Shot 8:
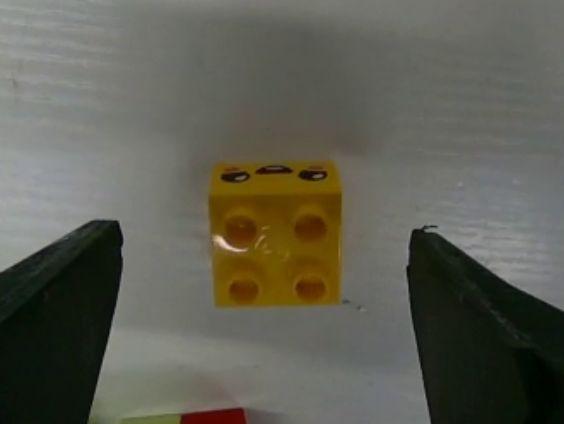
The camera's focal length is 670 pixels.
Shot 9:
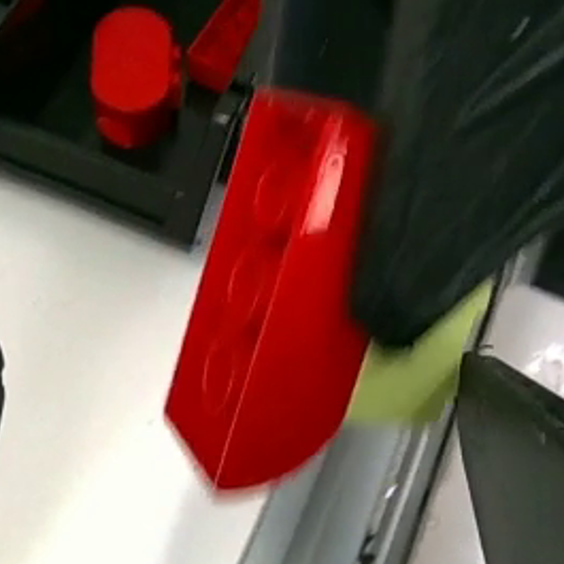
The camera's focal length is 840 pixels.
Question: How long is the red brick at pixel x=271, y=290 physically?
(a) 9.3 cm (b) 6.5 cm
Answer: b

